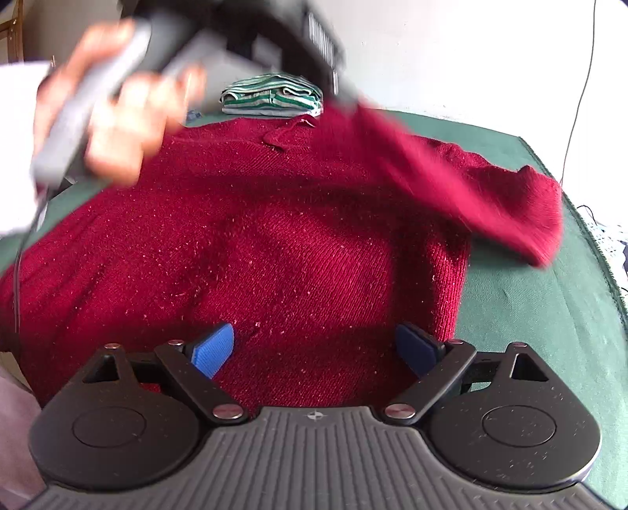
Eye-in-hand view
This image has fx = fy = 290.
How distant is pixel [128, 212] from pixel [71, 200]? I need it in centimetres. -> 18.3
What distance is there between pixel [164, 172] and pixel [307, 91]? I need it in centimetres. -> 36.7
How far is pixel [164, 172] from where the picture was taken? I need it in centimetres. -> 34.8
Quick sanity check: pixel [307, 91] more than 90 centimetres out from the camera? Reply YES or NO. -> NO
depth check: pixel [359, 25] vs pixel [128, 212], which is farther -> pixel [359, 25]
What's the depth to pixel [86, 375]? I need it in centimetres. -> 6.3
